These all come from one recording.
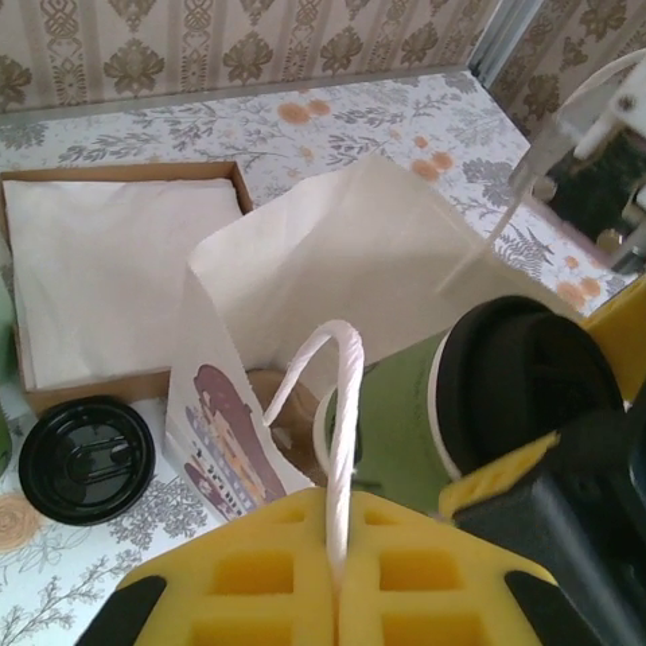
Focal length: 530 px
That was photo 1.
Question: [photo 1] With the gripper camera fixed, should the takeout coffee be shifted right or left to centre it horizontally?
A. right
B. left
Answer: B

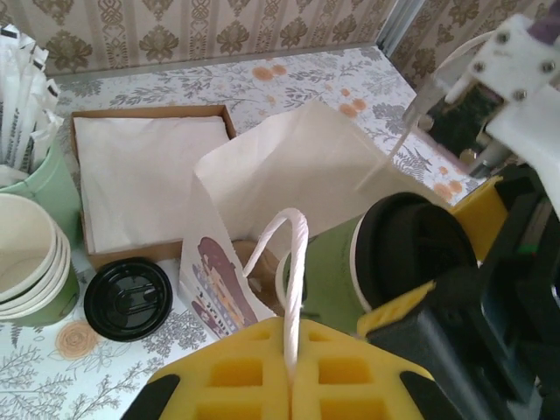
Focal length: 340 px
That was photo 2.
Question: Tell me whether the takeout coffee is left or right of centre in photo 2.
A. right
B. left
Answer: A

